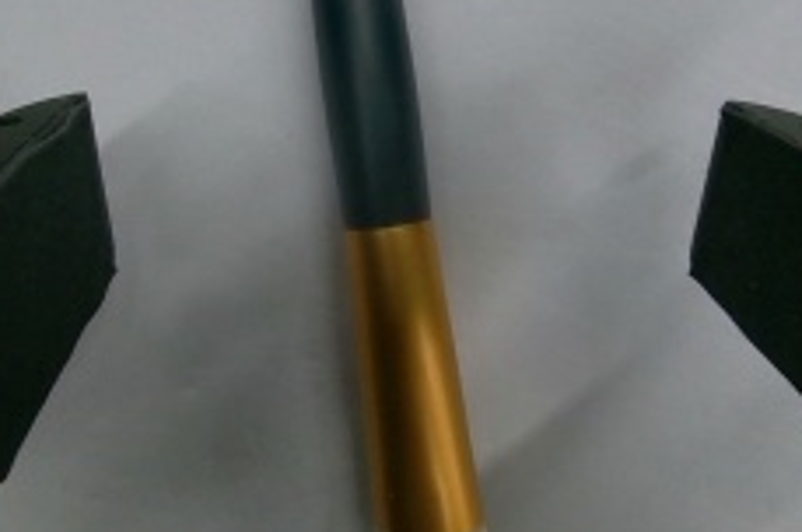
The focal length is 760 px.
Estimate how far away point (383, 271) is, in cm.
10.1
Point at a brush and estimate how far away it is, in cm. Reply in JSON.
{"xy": [379, 110], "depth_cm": 10.6}
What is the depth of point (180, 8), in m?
0.109
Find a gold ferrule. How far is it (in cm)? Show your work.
Location: (415, 376)
Edges: (360, 392), (461, 378)
Span in the image = √((461 - 360)² + (392 - 378)²) = 102 px
Actual span ≈ 1.4 cm
Depth = focal length × actual span / span in the image = 760 × 1.4 / 102 = 10.4 cm
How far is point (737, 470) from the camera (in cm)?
12.4
